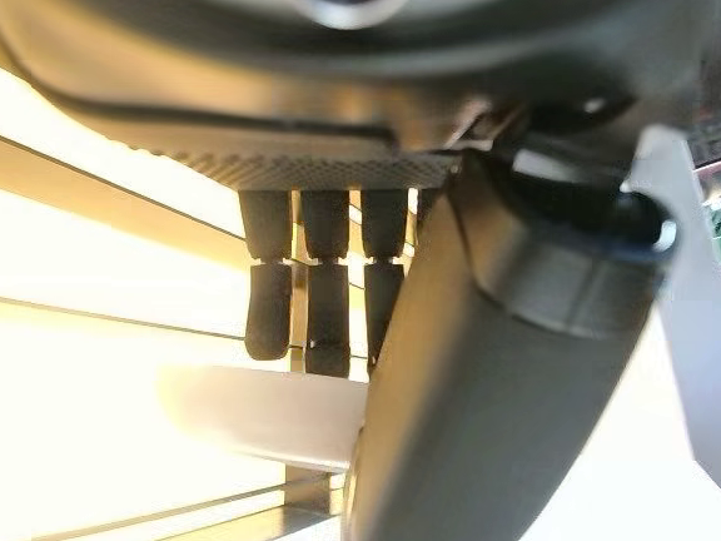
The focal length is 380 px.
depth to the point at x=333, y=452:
0.096 m
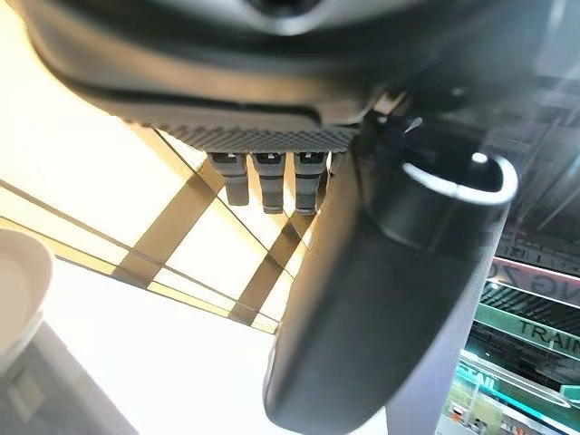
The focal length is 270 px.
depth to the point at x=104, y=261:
0.580 m
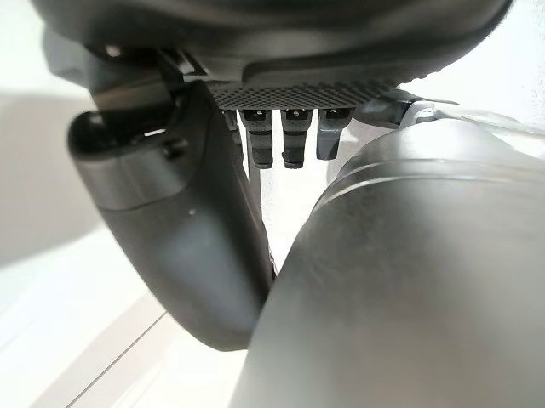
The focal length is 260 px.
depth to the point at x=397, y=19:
0.044 m
